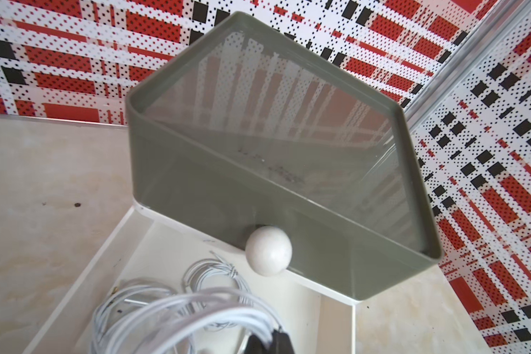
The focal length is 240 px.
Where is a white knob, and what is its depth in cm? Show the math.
Pixel: (268, 244)
Opposite edges: (245, 251), (292, 251)
Apparent span = 292 − 245 = 47 px
Real span ≈ 2.8 cm
Depth = focal length × real span / apparent span = 240 × 2.8 / 47 = 14.3 cm
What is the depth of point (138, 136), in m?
0.124
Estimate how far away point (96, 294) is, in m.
0.168
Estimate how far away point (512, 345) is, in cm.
45.0
